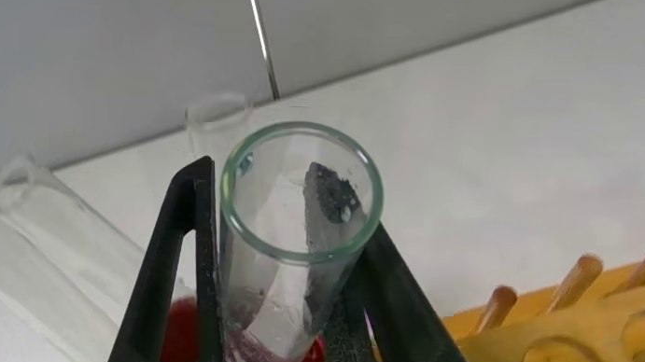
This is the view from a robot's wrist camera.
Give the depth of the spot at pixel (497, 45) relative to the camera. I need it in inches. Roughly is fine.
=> 15 in
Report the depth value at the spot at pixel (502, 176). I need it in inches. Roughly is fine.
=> 13 in
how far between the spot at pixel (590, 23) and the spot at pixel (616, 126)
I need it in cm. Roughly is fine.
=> 7 cm
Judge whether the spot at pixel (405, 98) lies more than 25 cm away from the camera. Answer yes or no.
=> Yes
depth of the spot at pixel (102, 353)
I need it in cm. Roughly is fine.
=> 30 cm
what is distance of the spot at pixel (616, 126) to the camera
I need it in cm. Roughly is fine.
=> 34 cm
